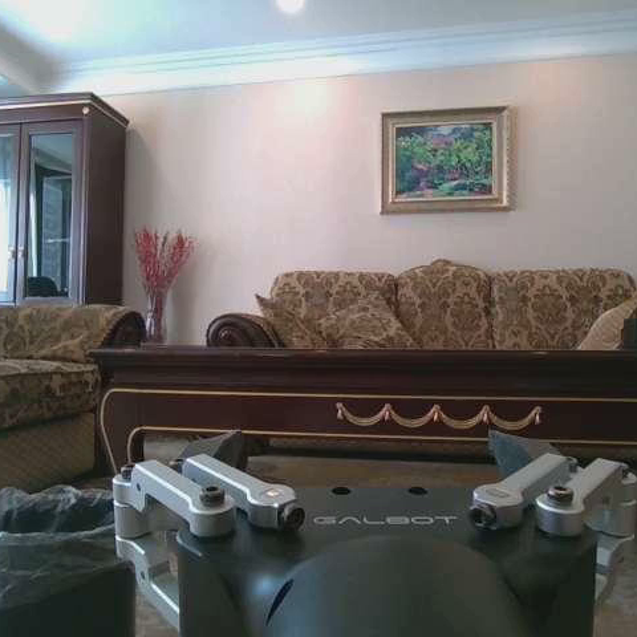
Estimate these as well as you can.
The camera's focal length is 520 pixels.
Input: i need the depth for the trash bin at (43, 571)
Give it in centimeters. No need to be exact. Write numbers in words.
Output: Sixty-six centimetres
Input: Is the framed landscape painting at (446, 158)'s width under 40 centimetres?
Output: Nope
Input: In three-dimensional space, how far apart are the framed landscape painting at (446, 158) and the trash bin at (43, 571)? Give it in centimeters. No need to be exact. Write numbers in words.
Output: Three hundred two centimetres
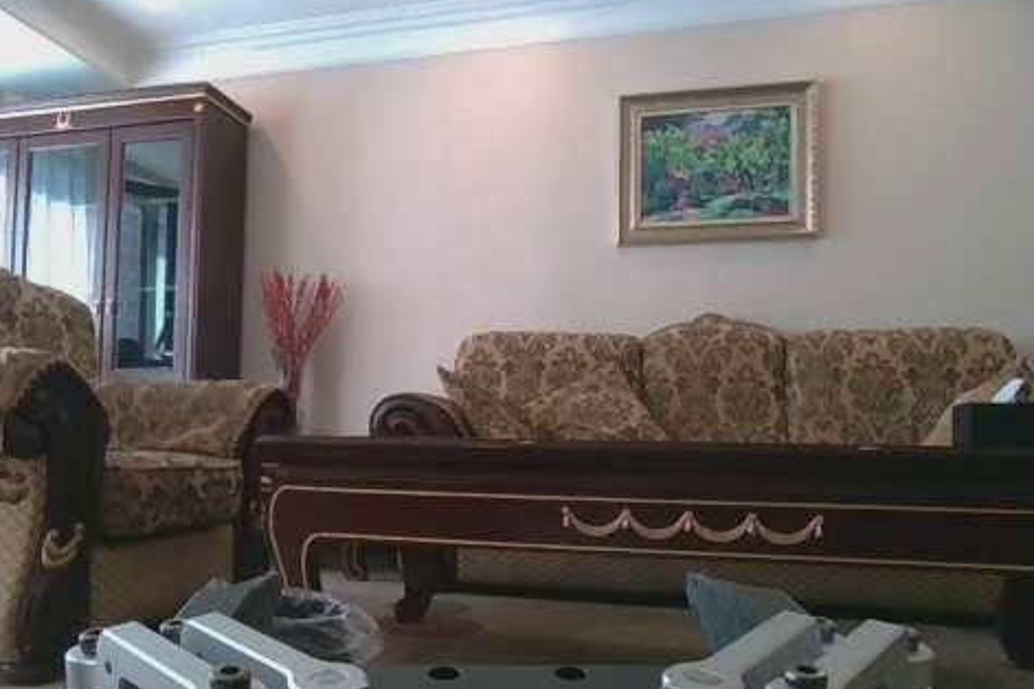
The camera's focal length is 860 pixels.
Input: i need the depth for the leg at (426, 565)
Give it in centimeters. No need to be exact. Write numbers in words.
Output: Two hundred thirty-nine centimetres
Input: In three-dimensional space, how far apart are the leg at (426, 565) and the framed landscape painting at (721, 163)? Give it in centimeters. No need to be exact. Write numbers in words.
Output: Two hundred thirteen centimetres
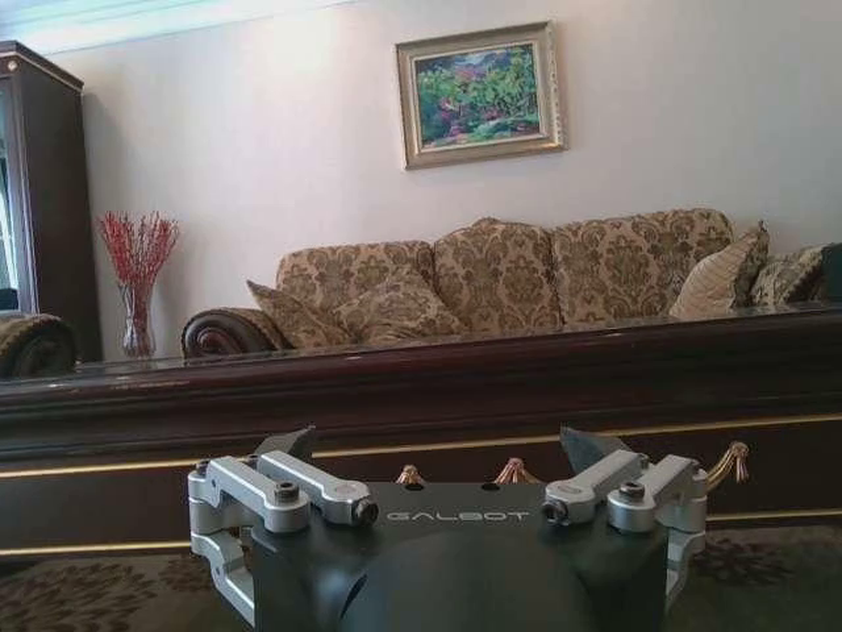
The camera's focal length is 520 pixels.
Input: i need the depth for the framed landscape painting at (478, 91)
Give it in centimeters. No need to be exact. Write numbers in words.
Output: Two hundred fifty-three centimetres
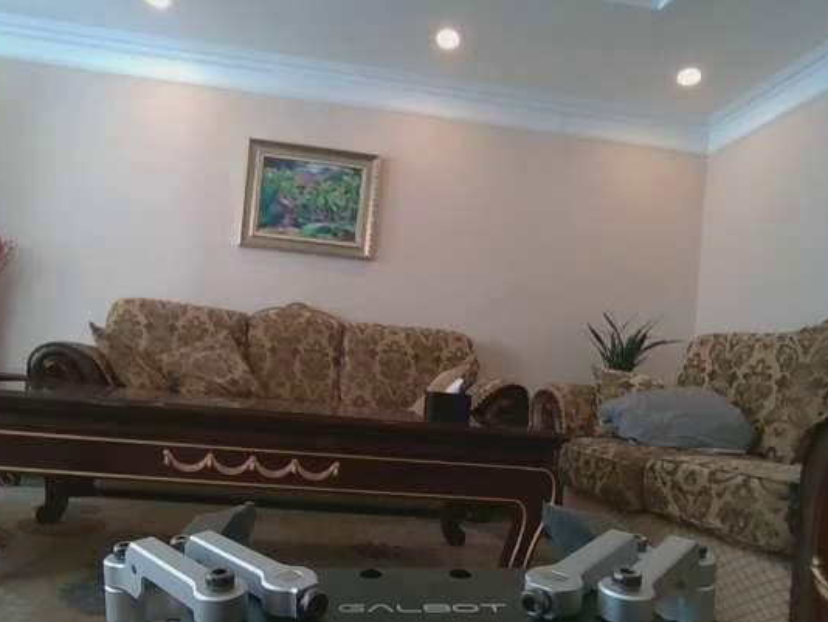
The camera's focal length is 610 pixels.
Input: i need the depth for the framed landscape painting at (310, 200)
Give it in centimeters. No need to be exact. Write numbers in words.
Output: Three hundred fifty-seven centimetres
